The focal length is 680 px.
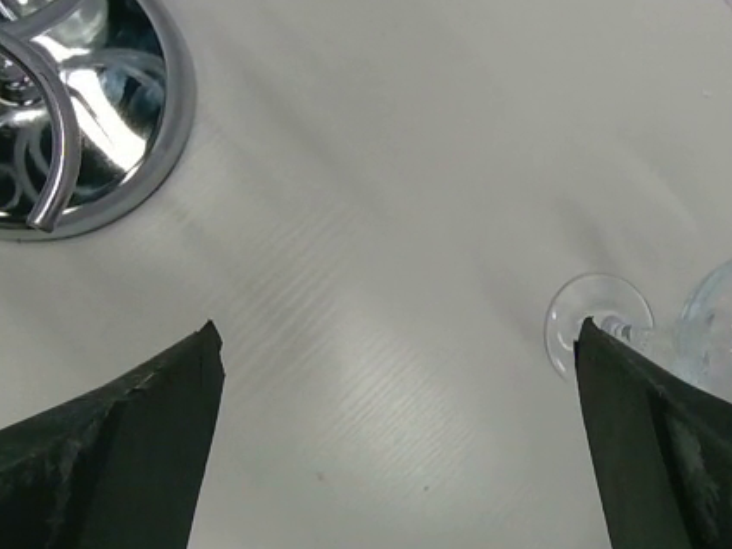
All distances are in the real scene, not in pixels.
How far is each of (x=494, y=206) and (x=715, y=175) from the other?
0.150m

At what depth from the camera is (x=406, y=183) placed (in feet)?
1.207

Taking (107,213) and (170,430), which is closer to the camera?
(170,430)

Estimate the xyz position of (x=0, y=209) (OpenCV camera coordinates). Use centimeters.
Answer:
(-16.4, -2.9, 31.9)

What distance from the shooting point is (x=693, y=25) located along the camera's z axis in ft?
1.329

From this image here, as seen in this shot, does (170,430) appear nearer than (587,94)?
Yes

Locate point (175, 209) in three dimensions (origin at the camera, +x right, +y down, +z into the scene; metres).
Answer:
(-0.094, -0.032, 0.347)

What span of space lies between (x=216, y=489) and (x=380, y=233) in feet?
0.501

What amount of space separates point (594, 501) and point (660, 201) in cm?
18.1

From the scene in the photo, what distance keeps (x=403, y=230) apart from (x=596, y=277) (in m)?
0.118

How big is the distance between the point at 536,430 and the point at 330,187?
176 mm

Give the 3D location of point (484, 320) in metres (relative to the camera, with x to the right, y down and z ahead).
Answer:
(0.066, 0.025, 0.372)

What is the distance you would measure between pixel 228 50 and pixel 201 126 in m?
0.043

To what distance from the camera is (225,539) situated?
34.3 cm

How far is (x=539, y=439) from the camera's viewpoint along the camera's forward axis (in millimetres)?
374

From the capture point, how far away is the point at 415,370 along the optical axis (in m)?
0.364

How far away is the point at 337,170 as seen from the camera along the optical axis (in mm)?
362

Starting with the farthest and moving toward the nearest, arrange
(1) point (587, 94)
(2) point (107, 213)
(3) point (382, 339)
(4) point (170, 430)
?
1. (1) point (587, 94)
2. (3) point (382, 339)
3. (2) point (107, 213)
4. (4) point (170, 430)

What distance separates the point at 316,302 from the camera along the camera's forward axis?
0.356 metres

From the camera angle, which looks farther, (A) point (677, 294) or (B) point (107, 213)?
(A) point (677, 294)

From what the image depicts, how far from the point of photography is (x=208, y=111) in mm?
351

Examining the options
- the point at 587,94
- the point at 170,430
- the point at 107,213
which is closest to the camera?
the point at 170,430

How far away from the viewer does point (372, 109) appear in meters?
0.366
